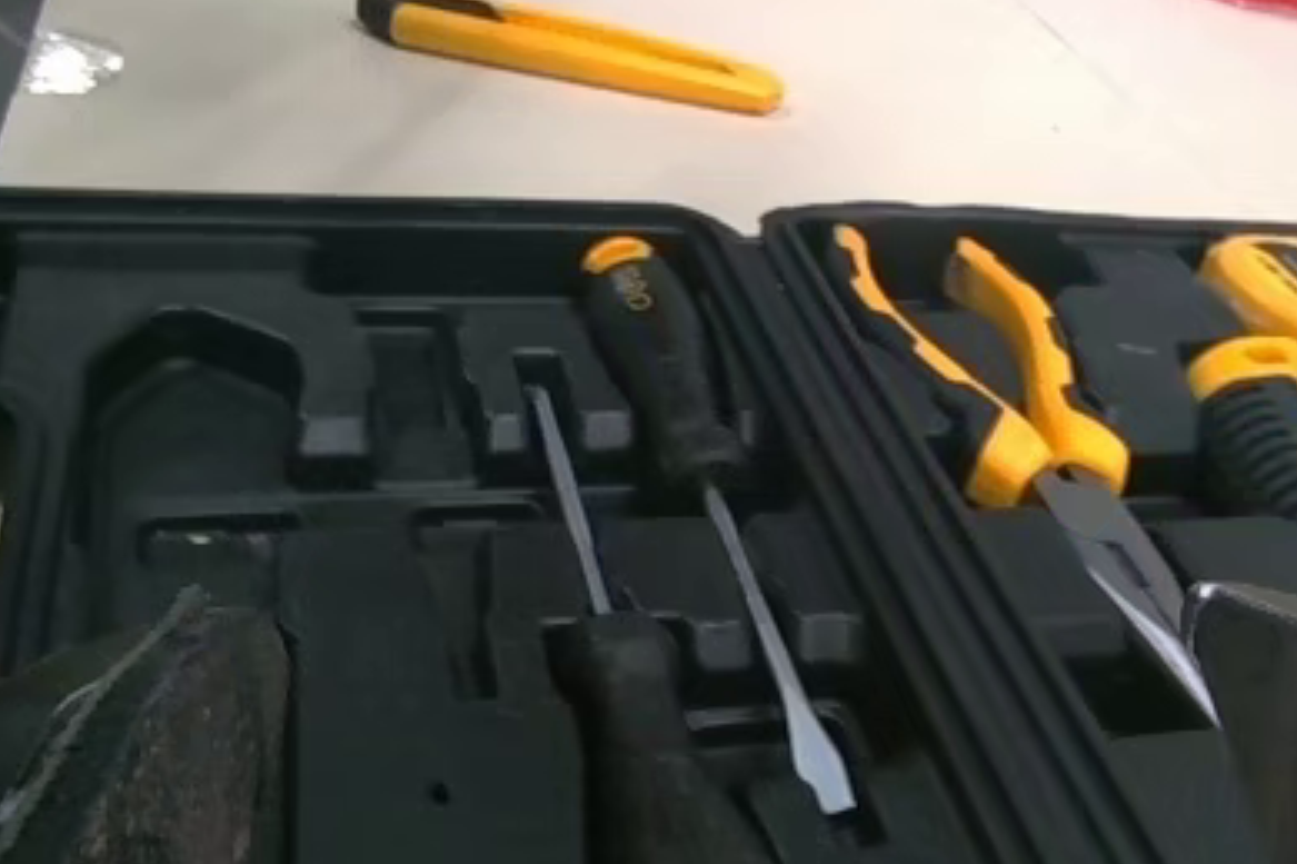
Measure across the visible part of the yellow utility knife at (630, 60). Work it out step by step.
Physical size ≈ 14.5 cm
Edge pixels: (356, 6), (781, 91)
Apparent size = √((781 − 356)² + (91 − 6)²) = 433 px
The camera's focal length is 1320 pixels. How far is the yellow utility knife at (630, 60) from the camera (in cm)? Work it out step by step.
Depth = focal length × physical size ÷ apparent size = 1320 × 14.5 ÷ 433 = 44.2 cm
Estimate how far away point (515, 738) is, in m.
0.20
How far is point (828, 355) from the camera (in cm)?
28.1
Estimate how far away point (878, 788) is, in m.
0.20
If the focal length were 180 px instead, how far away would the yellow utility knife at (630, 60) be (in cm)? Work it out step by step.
Depth = focal length × physical size ÷ apparent size = 180 × 14.5 ÷ 433 = 6.0 cm
